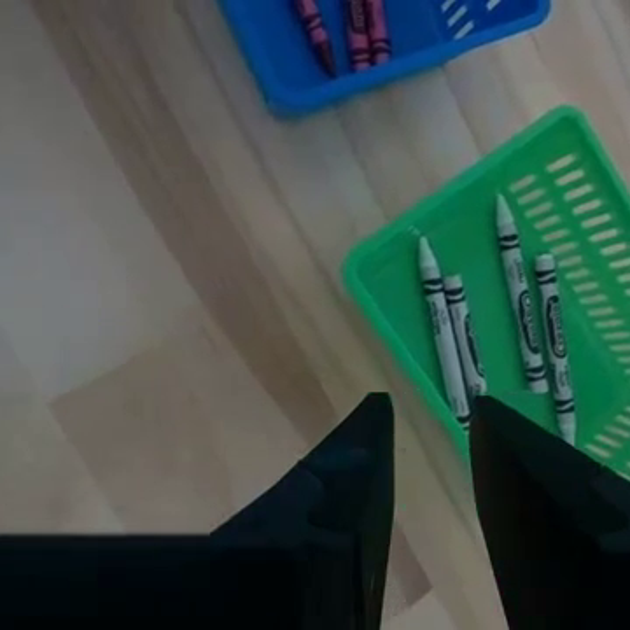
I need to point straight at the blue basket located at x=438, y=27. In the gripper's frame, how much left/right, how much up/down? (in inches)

right: 0.6 inches, up: 3.5 inches

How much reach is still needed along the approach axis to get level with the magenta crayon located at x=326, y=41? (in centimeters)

about 16.2 centimeters

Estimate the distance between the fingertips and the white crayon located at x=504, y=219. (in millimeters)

about 166 millimeters

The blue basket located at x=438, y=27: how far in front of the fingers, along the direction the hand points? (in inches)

about 7.4 inches

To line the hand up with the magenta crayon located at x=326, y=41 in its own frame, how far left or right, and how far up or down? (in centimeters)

left: 3.4 centimeters, up: 8.0 centimeters

